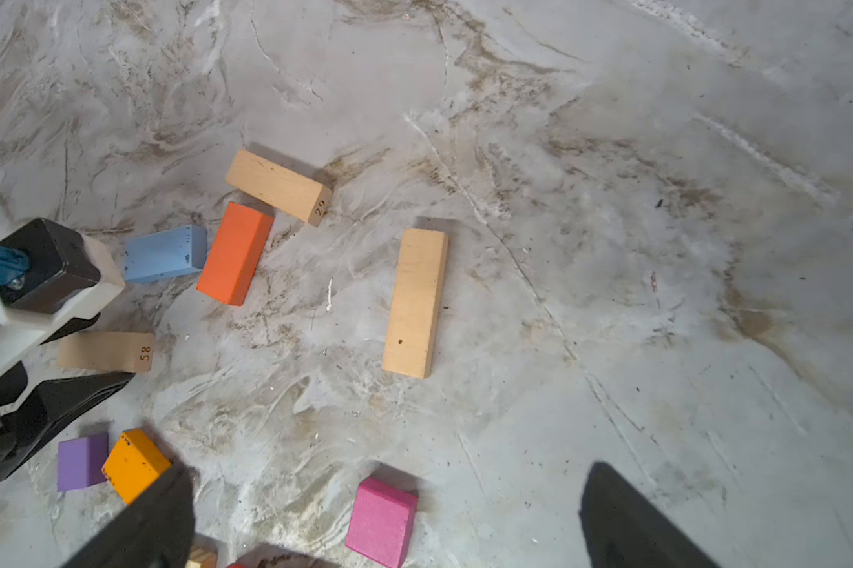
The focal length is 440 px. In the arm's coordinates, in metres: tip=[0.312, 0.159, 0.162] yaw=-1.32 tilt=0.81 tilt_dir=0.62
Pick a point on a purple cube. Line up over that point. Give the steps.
Purple cube: pixel (81, 454)
Where the gripper would land: (483, 418)
Offset right in the image ~ -0.267 m
Offset up in the image ~ -0.026 m
Image right, in the arm's axes = (cos(yaw), sin(yaw)) = (cos(-1.32), sin(-1.32)) = (0.248, -0.969)
Image up, in the arm's axes = (-sin(yaw), cos(yaw)) = (0.969, 0.248)
Move = offset right * image right + offset up * image up = -0.267 * (0.248, -0.969) + (-0.026) * (0.969, 0.248) = (-0.091, 0.252) m
Goal = tip + move = (0.312, 0.159) + (-0.091, 0.252) = (0.221, 0.411) m
Length of the move = sqrt((-0.091)**2 + 0.252**2) = 0.268 m
Lined up already (within 0.02 m)? 0.268 >= 0.02, so no
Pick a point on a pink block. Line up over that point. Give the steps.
Pink block: pixel (382, 519)
Where the gripper would land: (483, 418)
Offset right in the image ~ -0.052 m
Offset up in the image ~ -0.045 m
Image right, in the arm's axes = (cos(yaw), sin(yaw)) = (cos(-1.32), sin(-1.32)) = (0.248, -0.969)
Image up, in the arm's axes = (-sin(yaw), cos(yaw)) = (0.969, 0.248)
Move = offset right * image right + offset up * image up = -0.052 * (0.248, -0.969) + (-0.045) * (0.969, 0.248) = (-0.057, 0.039) m
Goal = tip + move = (0.312, 0.159) + (-0.057, 0.039) = (0.255, 0.198) m
Length of the move = sqrt((-0.057)**2 + 0.039**2) = 0.069 m
Lined up already (within 0.02 m)? 0.069 >= 0.02, so no
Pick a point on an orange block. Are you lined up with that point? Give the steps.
Orange block: pixel (240, 239)
Where the gripper would land: (483, 418)
Offset right in the image ~ -0.148 m
Offset up in the image ~ 0.102 m
Image right, in the arm's axes = (cos(yaw), sin(yaw)) = (cos(-1.32), sin(-1.32)) = (0.248, -0.969)
Image up, in the arm's axes = (-sin(yaw), cos(yaw)) = (0.969, 0.248)
Move = offset right * image right + offset up * image up = -0.148 * (0.248, -0.969) + 0.102 * (0.969, 0.248) = (0.062, 0.169) m
Goal = tip + move = (0.312, 0.159) + (0.062, 0.169) = (0.374, 0.328) m
Length of the move = sqrt(0.062**2 + 0.169**2) = 0.180 m
Lined up (within 0.02 m)? 0.180 >= 0.02, so no
